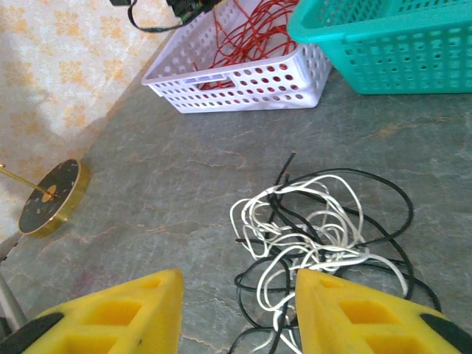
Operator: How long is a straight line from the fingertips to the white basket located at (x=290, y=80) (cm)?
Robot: 25.5 centimeters
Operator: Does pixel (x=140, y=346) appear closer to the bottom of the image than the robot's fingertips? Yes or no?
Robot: yes
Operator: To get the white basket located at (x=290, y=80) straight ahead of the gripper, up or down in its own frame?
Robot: up
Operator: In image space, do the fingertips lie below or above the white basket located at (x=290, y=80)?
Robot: below
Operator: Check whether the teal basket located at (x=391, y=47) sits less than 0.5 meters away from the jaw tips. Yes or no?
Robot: yes
